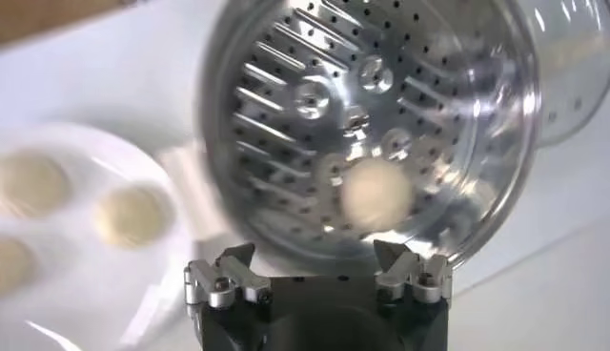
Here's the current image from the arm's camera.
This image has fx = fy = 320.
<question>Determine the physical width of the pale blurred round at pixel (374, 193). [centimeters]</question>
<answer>Somewhere near 7.0 cm.</answer>
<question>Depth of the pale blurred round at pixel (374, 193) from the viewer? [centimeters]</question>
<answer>It's about 29.2 cm away.</answer>
